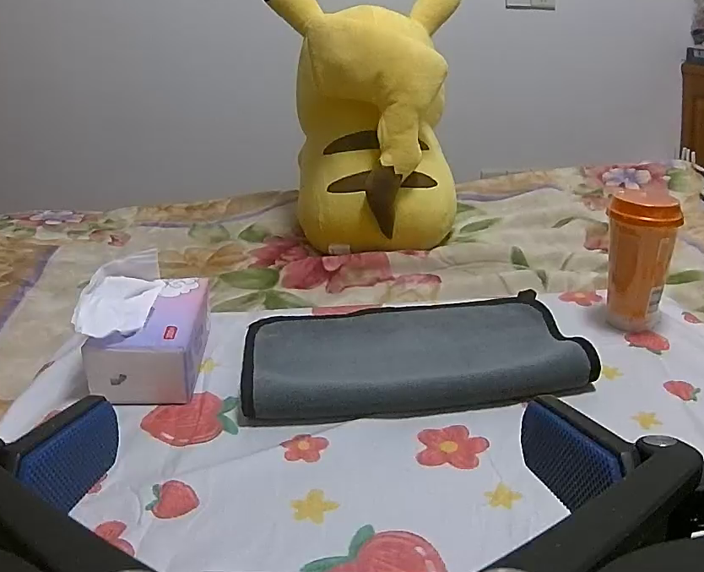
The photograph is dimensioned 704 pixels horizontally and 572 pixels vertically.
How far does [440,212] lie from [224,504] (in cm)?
59.5

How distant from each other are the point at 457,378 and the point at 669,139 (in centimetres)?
189.5

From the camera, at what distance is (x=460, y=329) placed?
0.613m

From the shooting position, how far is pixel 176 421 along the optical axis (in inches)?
19.05

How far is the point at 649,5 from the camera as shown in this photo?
178.4cm

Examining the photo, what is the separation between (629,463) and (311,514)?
1.038 feet

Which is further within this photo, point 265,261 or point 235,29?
point 235,29

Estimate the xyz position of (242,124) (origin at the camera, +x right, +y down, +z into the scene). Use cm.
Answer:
(-32.4, -47.8, 180.8)

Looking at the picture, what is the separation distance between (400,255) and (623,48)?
1.485 metres

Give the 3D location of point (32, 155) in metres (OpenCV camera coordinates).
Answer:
(-0.997, -0.403, 1.755)

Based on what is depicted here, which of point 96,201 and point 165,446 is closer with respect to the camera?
point 165,446

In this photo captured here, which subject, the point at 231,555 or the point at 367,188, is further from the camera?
the point at 367,188

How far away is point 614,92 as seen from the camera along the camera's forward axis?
1.896 m

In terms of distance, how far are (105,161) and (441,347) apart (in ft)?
5.057

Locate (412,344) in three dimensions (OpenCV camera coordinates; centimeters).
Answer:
(5.7, 5.5, 58.7)

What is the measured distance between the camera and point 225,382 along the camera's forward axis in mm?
542

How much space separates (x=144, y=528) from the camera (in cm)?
36.5

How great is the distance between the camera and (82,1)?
5.253ft

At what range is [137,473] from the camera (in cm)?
41.6

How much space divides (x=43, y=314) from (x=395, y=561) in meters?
0.541

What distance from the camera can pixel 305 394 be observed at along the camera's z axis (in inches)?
19.02

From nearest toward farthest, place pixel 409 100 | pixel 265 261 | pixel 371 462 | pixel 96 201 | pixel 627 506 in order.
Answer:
pixel 627 506 → pixel 371 462 → pixel 409 100 → pixel 265 261 → pixel 96 201

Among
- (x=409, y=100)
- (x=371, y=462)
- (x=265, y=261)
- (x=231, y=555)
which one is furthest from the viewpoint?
(x=265, y=261)
